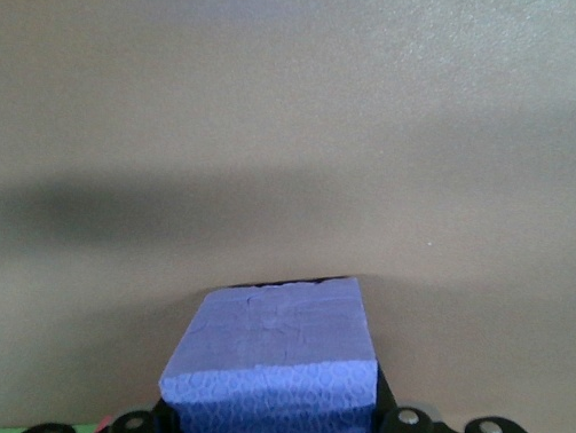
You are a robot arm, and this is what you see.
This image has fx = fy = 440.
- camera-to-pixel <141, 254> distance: 185 mm.
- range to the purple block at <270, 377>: 114 mm.
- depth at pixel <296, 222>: 176 mm.
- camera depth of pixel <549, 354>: 181 mm.
